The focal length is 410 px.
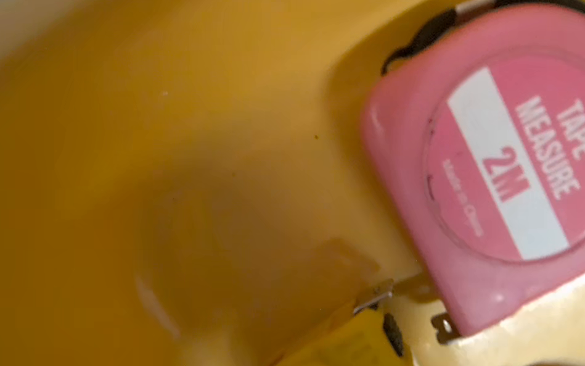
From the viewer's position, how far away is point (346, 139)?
106mm

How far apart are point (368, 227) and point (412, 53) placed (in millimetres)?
43

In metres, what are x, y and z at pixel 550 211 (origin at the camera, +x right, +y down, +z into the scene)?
(0.053, 0.005, 0.079)

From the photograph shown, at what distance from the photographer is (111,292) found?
0.11 m

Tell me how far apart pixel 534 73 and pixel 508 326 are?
0.07m

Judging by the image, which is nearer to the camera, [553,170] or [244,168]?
[553,170]

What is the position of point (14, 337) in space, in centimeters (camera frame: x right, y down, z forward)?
(-5.3, 2.8, 8.6)

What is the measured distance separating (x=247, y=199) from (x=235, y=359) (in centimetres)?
4.5

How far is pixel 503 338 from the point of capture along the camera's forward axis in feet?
0.36

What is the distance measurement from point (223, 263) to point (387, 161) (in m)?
0.06

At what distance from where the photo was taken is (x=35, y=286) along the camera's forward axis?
0.09 m

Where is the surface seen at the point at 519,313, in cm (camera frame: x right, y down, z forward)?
(6.3, 3.4, 10.7)

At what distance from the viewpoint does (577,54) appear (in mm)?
76

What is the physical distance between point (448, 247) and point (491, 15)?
0.149ft

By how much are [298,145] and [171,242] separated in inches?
1.71

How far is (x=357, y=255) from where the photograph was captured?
11.1 cm

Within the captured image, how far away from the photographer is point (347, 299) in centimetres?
11.4

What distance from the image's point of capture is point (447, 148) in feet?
0.27

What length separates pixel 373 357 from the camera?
0.08m

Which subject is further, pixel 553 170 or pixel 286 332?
pixel 286 332

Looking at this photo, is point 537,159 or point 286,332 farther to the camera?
point 286,332
